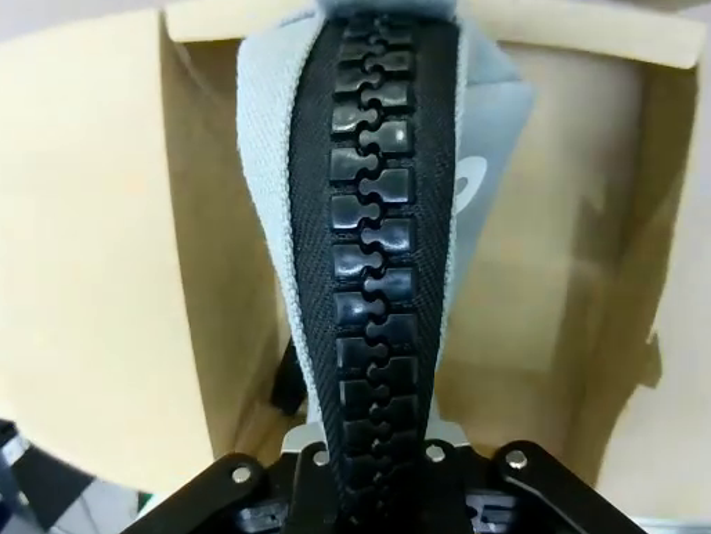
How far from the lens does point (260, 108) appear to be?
0.271ft

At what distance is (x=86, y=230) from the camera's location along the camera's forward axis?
0.648 feet

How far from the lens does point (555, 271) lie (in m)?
0.242

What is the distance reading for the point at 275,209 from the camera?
79 millimetres

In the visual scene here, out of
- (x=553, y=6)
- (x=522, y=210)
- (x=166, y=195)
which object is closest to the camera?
(x=553, y=6)

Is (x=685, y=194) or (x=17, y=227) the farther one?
(x=17, y=227)

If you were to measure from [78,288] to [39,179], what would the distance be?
2.13 inches

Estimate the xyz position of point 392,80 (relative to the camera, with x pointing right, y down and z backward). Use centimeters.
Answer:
(0.6, -2.9, -7.5)

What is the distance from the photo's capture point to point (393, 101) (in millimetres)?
74

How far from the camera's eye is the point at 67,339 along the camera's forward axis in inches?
8.95

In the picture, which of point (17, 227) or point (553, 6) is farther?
point (17, 227)

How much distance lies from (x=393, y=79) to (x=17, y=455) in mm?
1876

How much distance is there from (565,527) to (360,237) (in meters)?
0.070

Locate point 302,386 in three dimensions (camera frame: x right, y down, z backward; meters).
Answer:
(-0.030, 0.068, -0.282)

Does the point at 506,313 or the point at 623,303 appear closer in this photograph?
the point at 623,303

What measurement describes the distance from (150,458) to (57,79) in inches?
7.67

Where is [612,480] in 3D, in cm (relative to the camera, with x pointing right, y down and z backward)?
(16.7, 13.8, -27.8)

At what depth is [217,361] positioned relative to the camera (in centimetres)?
23.0

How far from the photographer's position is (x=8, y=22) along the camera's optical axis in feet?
0.897

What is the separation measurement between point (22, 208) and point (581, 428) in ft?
0.995

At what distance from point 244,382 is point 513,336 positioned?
0.146m

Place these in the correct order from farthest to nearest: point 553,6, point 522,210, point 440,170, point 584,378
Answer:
point 584,378 → point 522,210 → point 553,6 → point 440,170

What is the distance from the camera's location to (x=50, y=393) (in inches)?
9.79
